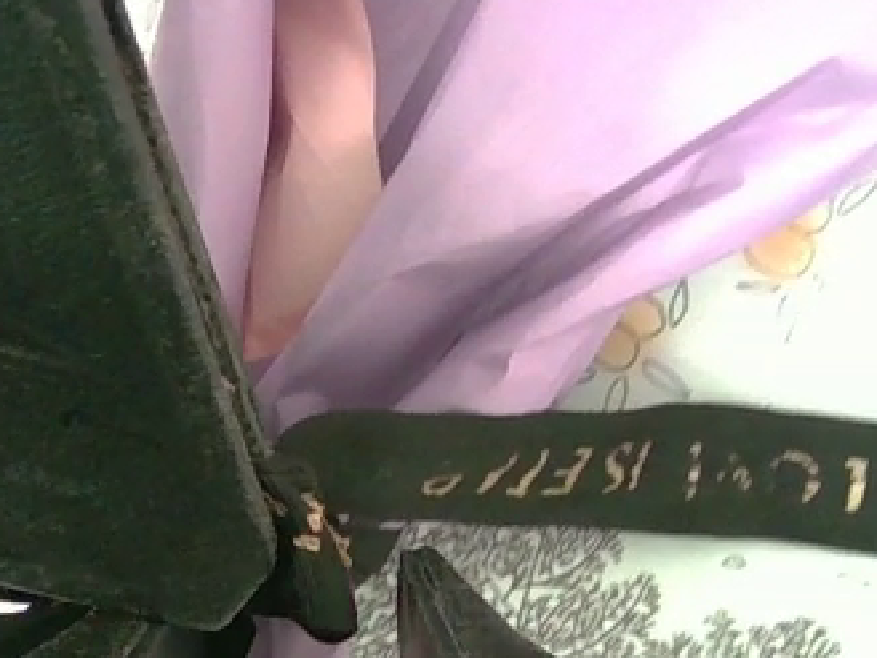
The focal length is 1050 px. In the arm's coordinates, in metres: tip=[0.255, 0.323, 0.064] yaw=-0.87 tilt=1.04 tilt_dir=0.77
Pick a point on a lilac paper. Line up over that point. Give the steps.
Lilac paper: pixel (659, 19)
Where the gripper would land: (299, 570)
Gap right in the image ~ 0.049 m
Gap up in the image ~ 0.070 m
Image right, in the arm's axes = (cos(yaw), sin(yaw)) = (cos(-0.87), sin(-0.87)) = (0.645, -0.764)
Image up, in the arm's axes = (-sin(yaw), cos(yaw)) = (0.764, 0.645)
Move = gap right * image right + gap up * image up = 0.049 * (0.645, -0.764) + 0.070 * (0.764, 0.645) = (0.085, 0.008) m
Goal = tip + move = (0.255, 0.323) + (0.085, 0.008) = (0.340, 0.331) m
Length of the move = sqrt(0.085**2 + 0.008**2) = 0.085 m
Lined up before moving (within 0.02 m)? 0.085 >= 0.02, so no
